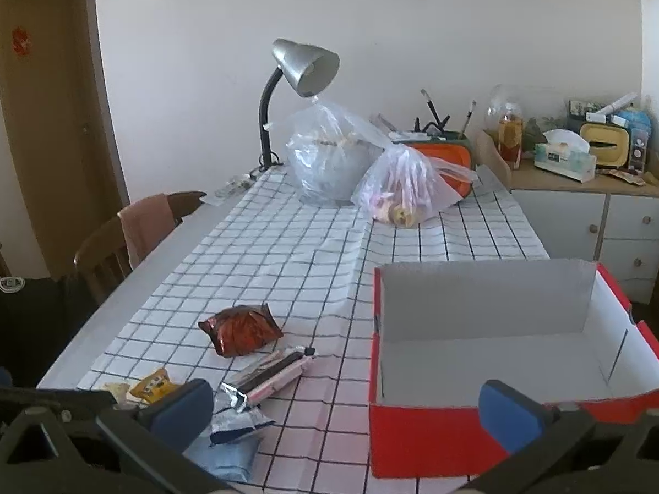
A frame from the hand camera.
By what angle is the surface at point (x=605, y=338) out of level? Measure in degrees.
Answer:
88
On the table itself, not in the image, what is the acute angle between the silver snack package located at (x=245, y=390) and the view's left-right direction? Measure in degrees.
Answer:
51
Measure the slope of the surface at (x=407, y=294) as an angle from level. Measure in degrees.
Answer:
86
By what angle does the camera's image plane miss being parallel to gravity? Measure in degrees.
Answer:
26
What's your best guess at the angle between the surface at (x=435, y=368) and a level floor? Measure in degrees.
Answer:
1
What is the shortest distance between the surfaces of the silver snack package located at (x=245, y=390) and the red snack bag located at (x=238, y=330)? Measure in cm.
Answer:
2.6
